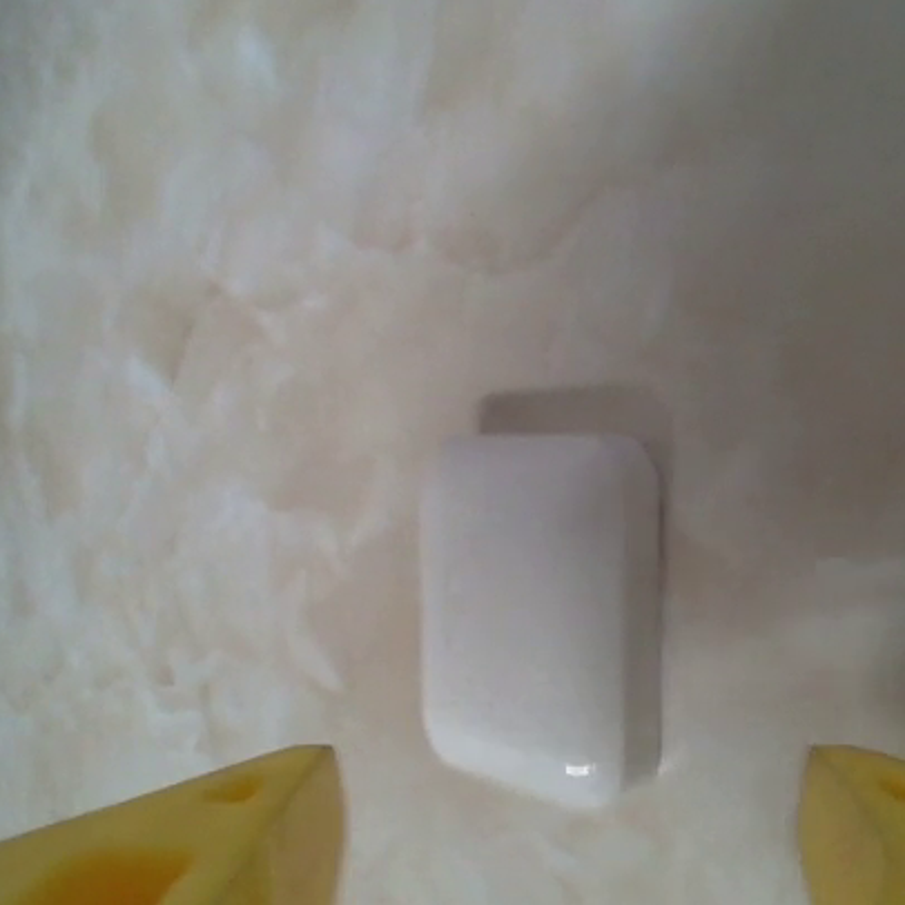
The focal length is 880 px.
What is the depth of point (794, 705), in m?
0.111
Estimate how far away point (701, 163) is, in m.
0.118
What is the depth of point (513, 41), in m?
0.140
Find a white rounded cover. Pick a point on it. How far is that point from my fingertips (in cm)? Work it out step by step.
Where the fingertips would meet: at (572, 791), depth ≈ 9.3 cm
White rounded cover: at (538, 607), depth ≈ 12.4 cm
Ahead = object depth - fingertip depth = 12.4 - 9.3 = 3.1 cm
Right of the fingertips ≈ -0.5 cm
Down from the fingertips ≈ -1.4 cm
Straight-line distance = √(ahead² + right² + down²) = √(3.1² + (-0.5)² + (-1.4)²) = 3.4 cm
